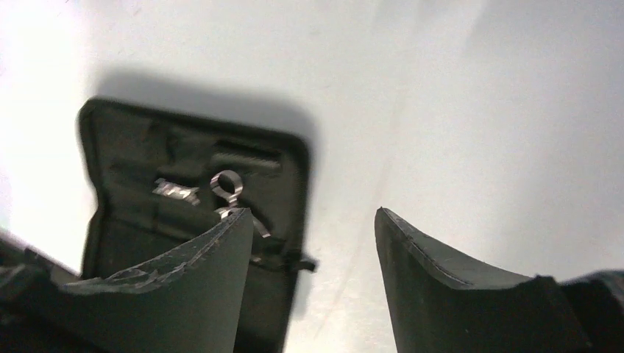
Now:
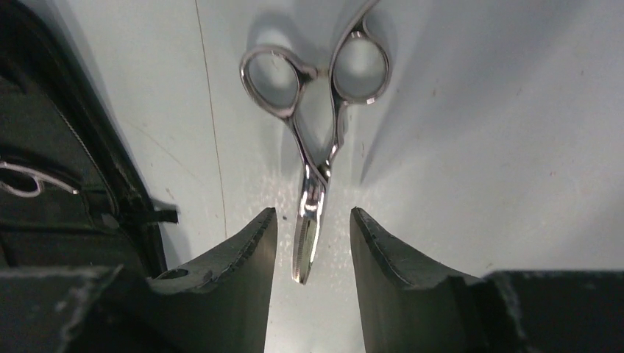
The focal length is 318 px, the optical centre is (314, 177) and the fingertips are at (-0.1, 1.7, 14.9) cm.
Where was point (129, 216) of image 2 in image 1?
[289, 260]
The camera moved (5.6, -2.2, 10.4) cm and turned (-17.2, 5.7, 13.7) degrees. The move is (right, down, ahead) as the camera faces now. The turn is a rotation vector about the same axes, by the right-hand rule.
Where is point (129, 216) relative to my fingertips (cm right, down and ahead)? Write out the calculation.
In image 1: (289, 260)
Lens distortion: small
With the camera's turn undone = (289, 260) rotated by (17.2, -5.7, -13.7) degrees = (267, 171)
Parallax in x = 267 − 129 = 138 px
Pixels from centre = 267 − 314 = -47 px
Depth = (focal length × move right − pixels from centre × move ahead) / parallax = (318 × 5.6 − (-47) × 10.4) / 138 = (1780.8 − (-488.8)) / 138 = 2269.6 / 138 = 16.4 cm
Right of the camera = (x − centre x) × depth / focal length = (129 − 314) × 16.4 / 318 = -9.5 cm
Down from the camera = (y − centre y) × depth / focal length = (216 − 177) × 16.4 / 318 = 2.0 cm
Offset = (right, down, depth) − fingertips = (-9.5, 2.0, 16.4) − (-0.1, 1.7, 14.9) = (-9.4, 0.3, 1.5) cm
Would closing now pinch that exact spot? no
